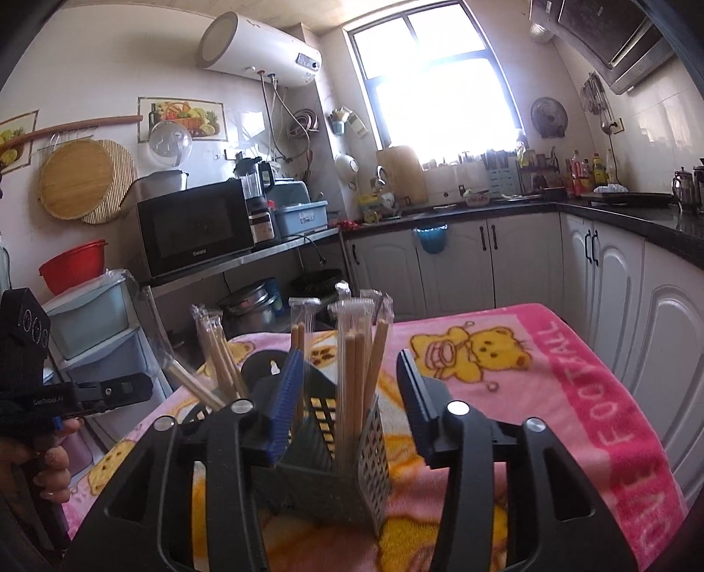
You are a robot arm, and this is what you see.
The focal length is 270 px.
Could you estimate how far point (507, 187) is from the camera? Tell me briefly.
Looks like 1.50 m.
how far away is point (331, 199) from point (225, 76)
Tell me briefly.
Just about 1.21 m.
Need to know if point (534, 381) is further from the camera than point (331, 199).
No.
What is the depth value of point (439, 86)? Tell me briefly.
It's about 1.58 m away.
